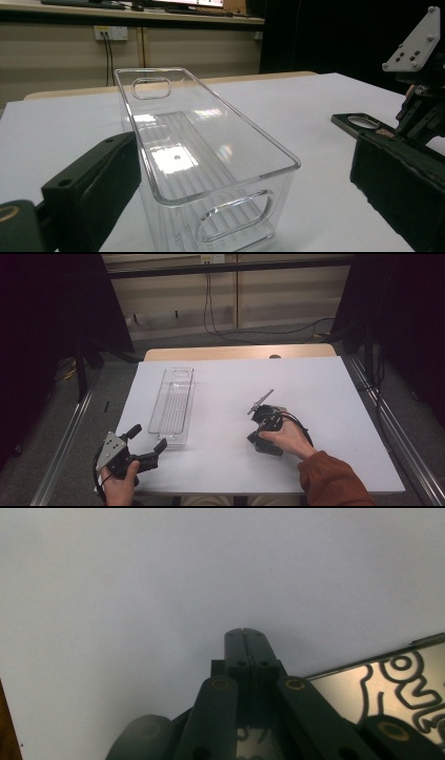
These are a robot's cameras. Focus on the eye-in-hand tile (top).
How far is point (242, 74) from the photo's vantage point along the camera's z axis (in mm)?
2075

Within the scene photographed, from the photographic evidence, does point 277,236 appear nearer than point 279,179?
No

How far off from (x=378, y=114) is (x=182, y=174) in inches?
16.21

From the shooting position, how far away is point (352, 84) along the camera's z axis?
0.620 m

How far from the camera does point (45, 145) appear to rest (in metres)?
0.275

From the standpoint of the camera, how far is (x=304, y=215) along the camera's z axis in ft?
0.692

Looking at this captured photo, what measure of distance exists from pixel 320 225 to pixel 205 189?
0.362 feet

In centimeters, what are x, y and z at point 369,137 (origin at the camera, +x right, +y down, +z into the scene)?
(5.5, 0.4, 8.6)

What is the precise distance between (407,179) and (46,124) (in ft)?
1.290

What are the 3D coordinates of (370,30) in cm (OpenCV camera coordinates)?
(80.3, -51.5, 122.2)

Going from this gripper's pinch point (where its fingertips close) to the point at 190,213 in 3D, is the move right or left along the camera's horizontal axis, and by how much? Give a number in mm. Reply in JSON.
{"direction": "left", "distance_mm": 28}

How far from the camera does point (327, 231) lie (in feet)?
0.646

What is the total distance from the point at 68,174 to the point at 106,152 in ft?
0.043

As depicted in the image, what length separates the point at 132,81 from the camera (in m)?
0.323

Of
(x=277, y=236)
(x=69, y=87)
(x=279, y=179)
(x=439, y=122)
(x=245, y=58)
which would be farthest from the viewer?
(x=245, y=58)

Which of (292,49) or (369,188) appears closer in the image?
(369,188)

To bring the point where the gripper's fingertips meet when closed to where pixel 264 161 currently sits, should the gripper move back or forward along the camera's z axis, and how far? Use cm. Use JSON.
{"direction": "forward", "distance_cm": 8.3}

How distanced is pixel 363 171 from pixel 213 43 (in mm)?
1804

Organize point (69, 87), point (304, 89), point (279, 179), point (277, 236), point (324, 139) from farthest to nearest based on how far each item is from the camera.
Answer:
point (69, 87)
point (304, 89)
point (324, 139)
point (277, 236)
point (279, 179)

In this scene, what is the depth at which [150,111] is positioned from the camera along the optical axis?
355 mm

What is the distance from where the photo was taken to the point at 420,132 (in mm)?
262

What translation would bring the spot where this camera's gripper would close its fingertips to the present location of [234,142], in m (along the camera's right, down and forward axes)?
(0.003, 0.010, 0.125)

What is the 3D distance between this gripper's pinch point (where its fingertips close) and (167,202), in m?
0.050

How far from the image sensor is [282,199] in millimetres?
168

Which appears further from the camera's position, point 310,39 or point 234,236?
point 310,39

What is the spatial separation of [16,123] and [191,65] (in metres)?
1.501

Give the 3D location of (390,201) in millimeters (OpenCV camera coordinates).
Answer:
(56, 25, 75)
